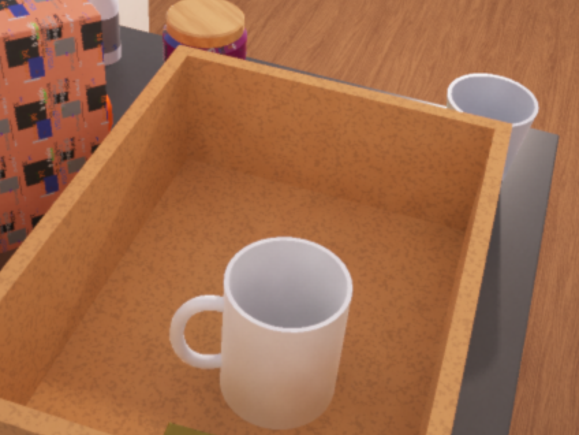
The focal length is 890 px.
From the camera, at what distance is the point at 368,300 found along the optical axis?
74.4cm

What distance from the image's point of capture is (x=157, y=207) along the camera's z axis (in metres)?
0.807

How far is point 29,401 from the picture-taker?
64.6cm

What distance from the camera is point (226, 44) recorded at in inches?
34.01

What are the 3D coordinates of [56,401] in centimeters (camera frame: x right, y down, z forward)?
(-16.8, 13.3, 64.8)

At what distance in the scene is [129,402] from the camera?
2.138 ft

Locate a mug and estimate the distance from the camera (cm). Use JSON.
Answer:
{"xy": [266, 356], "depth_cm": 59.2}

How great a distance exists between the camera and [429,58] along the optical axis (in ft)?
9.156

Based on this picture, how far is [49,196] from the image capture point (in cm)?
74.2

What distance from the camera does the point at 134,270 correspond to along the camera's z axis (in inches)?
29.45
